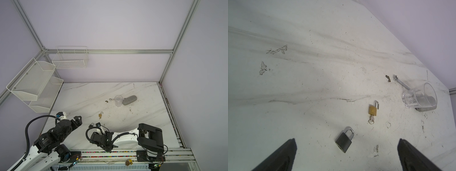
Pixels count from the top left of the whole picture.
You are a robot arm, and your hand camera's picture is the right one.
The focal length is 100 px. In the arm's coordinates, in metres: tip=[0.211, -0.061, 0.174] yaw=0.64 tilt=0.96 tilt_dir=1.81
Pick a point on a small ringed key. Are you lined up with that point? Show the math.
Small ringed key: at (371, 120)
Spot straight below the gripper: (310, 138)
Offset right in the image ≈ 0.172 m
Offset up in the image ≈ 0.043 m
Image right, in the arm's axes = (cos(yaw), sin(yaw)) = (cos(0.64), sin(0.64)) = (0.802, 0.597)
Image up, in the arm's axes = (-sin(yaw), cos(yaw)) = (-0.597, 0.802)
Move = offset right × image right + offset up × image up = 0.172 × (0.802, 0.597) + 0.043 × (-0.597, 0.802) = (0.112, 0.137) m
Goal = tip + move = (0.211, -0.061) + (0.112, 0.137) = (0.323, 0.076) m
Length of the move = √(0.112² + 0.137²) = 0.177 m
Lined up (within 0.02 m)? 0.177 ≥ 0.02, so no
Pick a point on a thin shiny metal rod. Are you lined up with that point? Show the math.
Thin shiny metal rod: at (401, 83)
Spot straight below the gripper: (310, 138)
Offset right in the image ≈ 0.355 m
Offset up in the image ≈ 0.196 m
Image right, in the arm's axes = (cos(yaw), sin(yaw)) = (cos(0.64), sin(0.64)) = (0.802, 0.597)
Image up, in the arm's axes = (-sin(yaw), cos(yaw)) = (-0.597, 0.802)
Move = offset right × image right + offset up × image up = 0.355 × (0.802, 0.597) + 0.196 × (-0.597, 0.802) = (0.168, 0.369) m
Goal = tip + move = (0.211, -0.061) + (0.168, 0.369) = (0.379, 0.308) m
Length of the move = √(0.168² + 0.369²) = 0.405 m
Lined up (within 0.02 m)? 0.405 ≥ 0.02, so no
